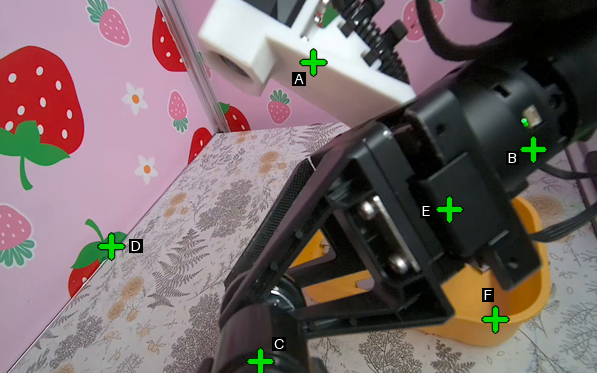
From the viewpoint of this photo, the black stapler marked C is 66 millimeters away.
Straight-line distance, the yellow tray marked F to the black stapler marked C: 258 millimeters.
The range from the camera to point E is 98 millimeters.
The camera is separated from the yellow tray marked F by 255 millimeters.
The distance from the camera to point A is 121 millimeters.
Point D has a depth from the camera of 581 millimeters.
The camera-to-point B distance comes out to 131 millimeters.
